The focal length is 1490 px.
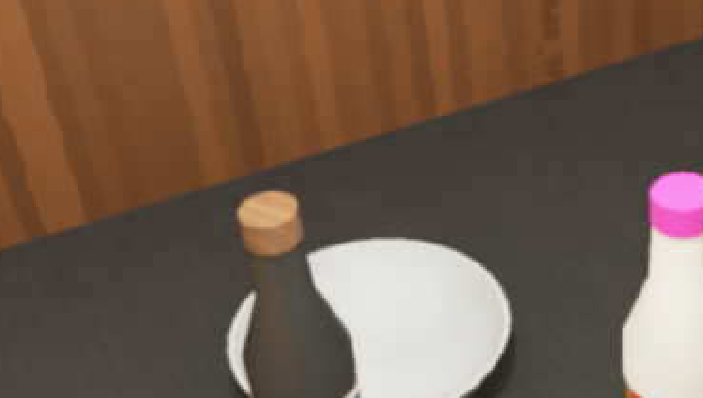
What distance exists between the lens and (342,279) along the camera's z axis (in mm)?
1020

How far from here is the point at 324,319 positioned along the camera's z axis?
30.43 inches

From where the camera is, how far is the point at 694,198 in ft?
2.31

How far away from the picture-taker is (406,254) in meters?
1.01

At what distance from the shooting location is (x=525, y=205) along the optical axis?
1099 millimetres

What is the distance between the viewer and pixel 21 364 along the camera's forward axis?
3.377ft

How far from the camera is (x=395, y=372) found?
0.97 meters
